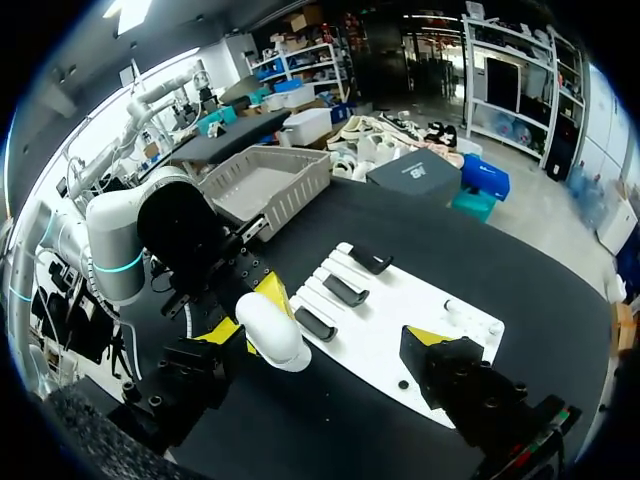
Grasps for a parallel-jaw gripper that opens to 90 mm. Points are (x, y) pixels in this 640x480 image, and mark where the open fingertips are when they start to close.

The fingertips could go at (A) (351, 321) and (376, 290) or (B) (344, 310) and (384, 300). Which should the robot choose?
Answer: A

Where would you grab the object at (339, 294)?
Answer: [[337, 308], [354, 284]]

